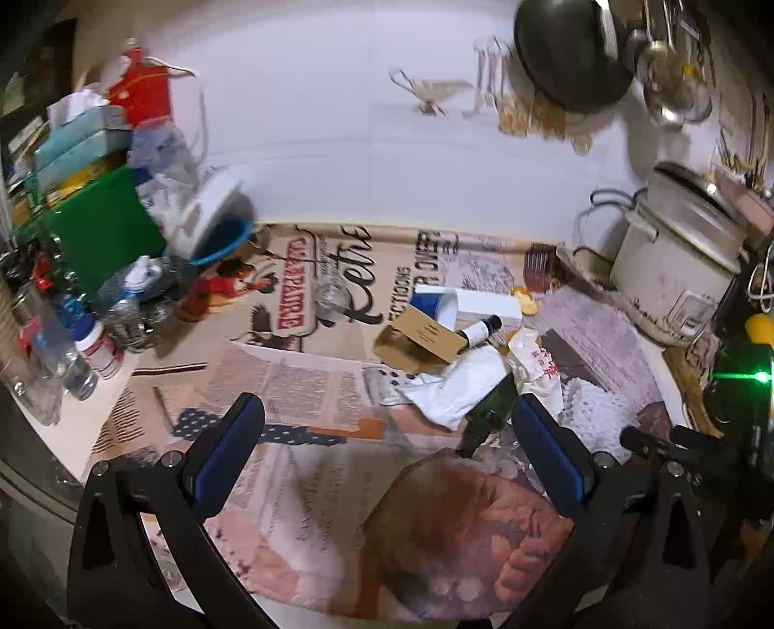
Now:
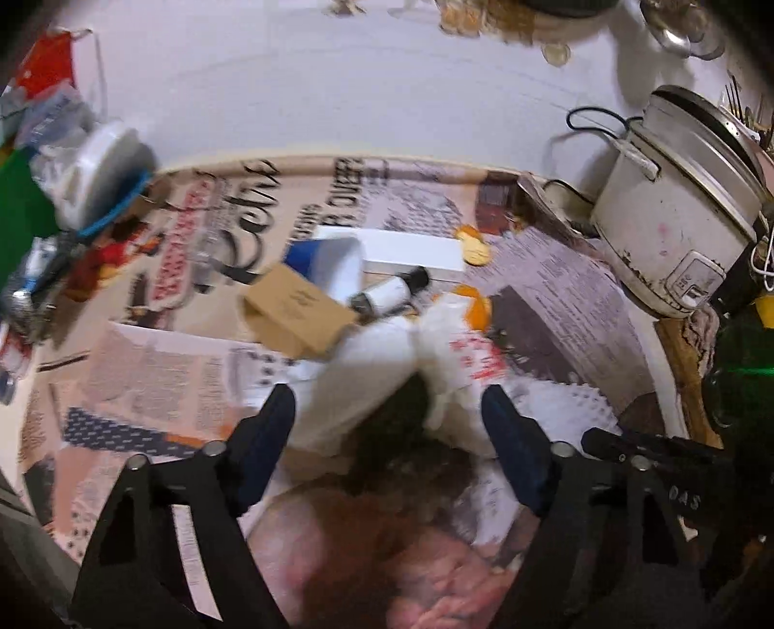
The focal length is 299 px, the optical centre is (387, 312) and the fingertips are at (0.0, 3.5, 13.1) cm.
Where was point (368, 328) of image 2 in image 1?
[468, 353]
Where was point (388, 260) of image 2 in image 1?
[472, 310]
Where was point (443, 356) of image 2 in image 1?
[528, 361]
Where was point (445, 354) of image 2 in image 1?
[529, 360]
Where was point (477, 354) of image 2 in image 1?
[544, 359]
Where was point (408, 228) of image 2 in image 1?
[478, 288]
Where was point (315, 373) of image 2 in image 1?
[433, 382]
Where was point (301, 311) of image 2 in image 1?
[432, 338]
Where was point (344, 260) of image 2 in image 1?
[444, 310]
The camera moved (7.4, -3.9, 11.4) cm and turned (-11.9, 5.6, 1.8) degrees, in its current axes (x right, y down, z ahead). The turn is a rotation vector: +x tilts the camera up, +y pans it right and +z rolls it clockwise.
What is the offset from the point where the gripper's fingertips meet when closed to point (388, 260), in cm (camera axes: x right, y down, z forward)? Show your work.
Same point in image 1: (472, 310)
Lens distortion: small
With the camera's turn undone = (472, 310) rotated by (11.9, -5.6, -1.8) degrees = (442, 245)
Shift in x = 442 - 388 = 54 px
Pixels from centre = 442 - 387 = 55 px
Depth = (focal length * move right - pixels from centre * move ahead) / shift = (299 * 7.4 - 55 * 11.4) / 54 = (2212.6 - 627) / 54 = 1585.6 / 54 = 29.4 cm
Right of the camera = (x - centre x) * depth / focal length = (388 - 387) * 29.4 / 299 = 0.1 cm
Down from the camera = (y - centre y) * depth / focal length = (260 - 312) * 29.4 / 299 = -5.1 cm
From the fingertips = (right, down, depth) - fingertips = (0.1, -5.1, 29.4) - (0.0, 3.5, 13.1) = (0.1, -8.6, 16.3) cm
Would the fingertips close on that exact spot? no
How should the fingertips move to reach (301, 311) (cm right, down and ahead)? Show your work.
Same point in image 1: (432, 338)
Lens distortion: small
With the camera's turn undone = (432, 338) rotated by (11.9, -5.6, -1.8) degrees = (402, 275)
Shift in x = 402 - 301 = 101 px
Pixels from centre = 402 - 387 = 15 px
Depth = (focal length * move right - pixels from centre * move ahead) / shift = (299 * 7.4 - 15 * 11.4) / 101 = (2212.6 - 171) / 101 = 2041.6 / 101 = 20.2 cm
Right of the camera: about -6.0 cm
Down from the camera: about -0.1 cm
From the fingertips = (right, down, depth) - fingertips = (-6.0, -0.1, 20.2) - (0.0, 3.5, 13.1) = (-6.0, -3.6, 7.1) cm
Would the fingertips close on that exact spot? no
